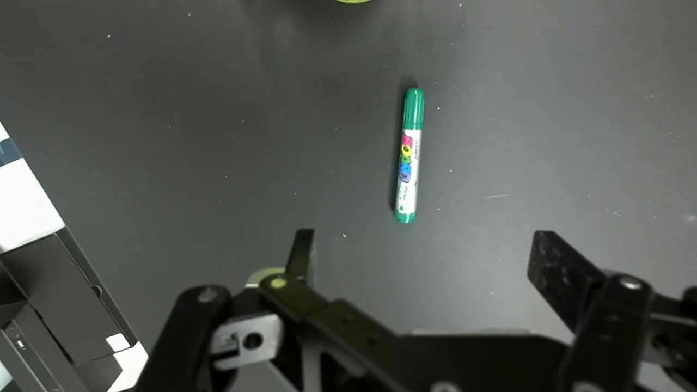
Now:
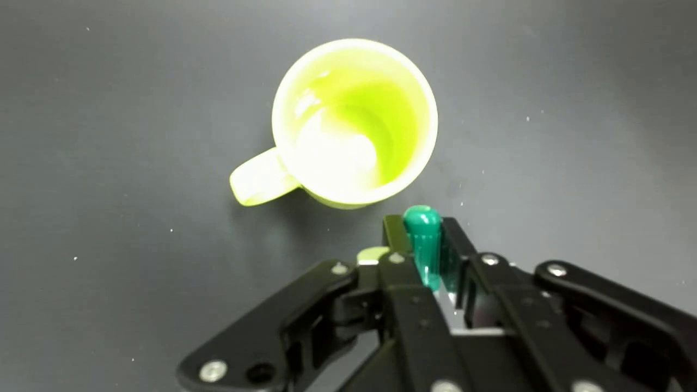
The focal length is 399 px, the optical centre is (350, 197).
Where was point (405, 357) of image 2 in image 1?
on the gripper
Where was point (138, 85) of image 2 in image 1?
out of view
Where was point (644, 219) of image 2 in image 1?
[634, 35]
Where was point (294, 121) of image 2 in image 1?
out of view
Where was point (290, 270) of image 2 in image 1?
[297, 62]
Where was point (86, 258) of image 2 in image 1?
[119, 38]
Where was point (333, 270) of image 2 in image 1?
on the gripper
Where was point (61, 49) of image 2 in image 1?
out of view
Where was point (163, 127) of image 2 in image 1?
out of view
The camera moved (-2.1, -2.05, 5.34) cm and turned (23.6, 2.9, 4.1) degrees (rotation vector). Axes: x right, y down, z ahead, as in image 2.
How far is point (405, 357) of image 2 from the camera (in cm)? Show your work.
Same point in image 1: it moves with the camera, so can't triangulate
Estimated depth ≈ 7.8 cm
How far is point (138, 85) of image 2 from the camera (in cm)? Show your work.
Same point in image 1: out of view, so can't triangulate
Estimated depth ≈ 29.7 cm
